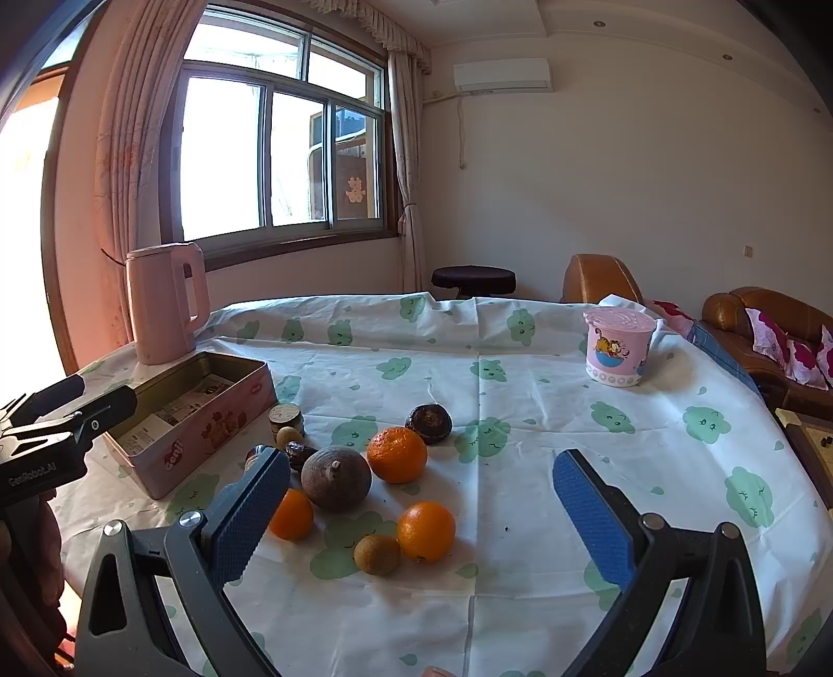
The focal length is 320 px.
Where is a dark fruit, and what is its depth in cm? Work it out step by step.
Location: (428, 423)
Edge pixels: (414, 409), (447, 436)
Span in pixels = √((447 - 414)² + (436 - 409)²) = 43 px
True span ≈ 3.9 cm
Depth = focal length · true span / span in pixels = 320 · 3.9 / 43 = 29.0 cm
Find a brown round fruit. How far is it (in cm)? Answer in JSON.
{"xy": [336, 478], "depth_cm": 19.2}
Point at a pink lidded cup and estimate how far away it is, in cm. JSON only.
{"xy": [618, 352], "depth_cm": 34.1}
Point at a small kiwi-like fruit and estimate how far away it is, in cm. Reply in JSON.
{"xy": [378, 555], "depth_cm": 15.6}
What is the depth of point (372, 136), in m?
2.025
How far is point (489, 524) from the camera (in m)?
0.195
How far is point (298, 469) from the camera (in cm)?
22.7
